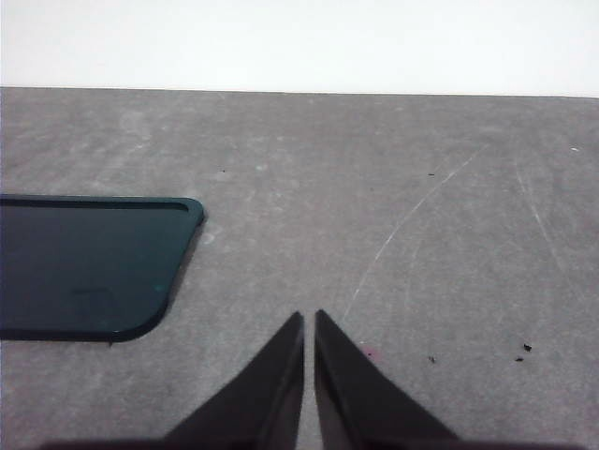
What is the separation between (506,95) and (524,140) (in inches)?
7.18

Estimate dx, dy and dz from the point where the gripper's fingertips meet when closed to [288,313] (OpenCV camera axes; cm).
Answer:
(-1.3, 3.0, 15.7)

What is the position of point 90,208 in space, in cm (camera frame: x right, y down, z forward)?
(-19.4, -1.4, 38.1)

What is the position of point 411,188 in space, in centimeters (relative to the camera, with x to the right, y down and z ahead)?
(10.5, -3.5, 42.5)

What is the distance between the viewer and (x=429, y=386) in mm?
235

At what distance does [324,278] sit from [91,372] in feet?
0.518

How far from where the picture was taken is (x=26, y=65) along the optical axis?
2.174 ft

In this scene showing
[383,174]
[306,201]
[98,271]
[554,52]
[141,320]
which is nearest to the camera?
[141,320]

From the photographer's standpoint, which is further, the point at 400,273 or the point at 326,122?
the point at 326,122

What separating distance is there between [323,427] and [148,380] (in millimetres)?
164

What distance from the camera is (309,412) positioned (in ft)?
0.727

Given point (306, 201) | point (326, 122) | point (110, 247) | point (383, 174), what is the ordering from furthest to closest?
point (326, 122) → point (383, 174) → point (306, 201) → point (110, 247)

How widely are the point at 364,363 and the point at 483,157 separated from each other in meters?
0.454

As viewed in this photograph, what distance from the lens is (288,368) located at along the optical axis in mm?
89

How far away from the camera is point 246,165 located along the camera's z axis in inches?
18.31

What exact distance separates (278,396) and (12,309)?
0.271 m

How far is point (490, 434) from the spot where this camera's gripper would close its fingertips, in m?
0.149

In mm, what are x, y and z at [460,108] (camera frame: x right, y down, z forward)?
(229, -173, 635)

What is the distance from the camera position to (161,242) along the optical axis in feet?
1.112

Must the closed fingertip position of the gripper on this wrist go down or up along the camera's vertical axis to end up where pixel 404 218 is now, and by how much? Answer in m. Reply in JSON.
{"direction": "up", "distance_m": 0.034}

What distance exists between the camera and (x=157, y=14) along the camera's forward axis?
62.2 centimetres

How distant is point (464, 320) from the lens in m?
0.278

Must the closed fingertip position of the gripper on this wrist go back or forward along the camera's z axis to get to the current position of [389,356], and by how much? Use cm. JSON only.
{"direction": "forward", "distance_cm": 12.9}

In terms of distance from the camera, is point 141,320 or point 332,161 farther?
point 332,161

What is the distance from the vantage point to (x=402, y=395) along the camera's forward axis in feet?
0.257

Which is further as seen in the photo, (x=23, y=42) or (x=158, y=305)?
(x=23, y=42)

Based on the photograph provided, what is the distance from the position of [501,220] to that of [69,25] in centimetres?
65.5
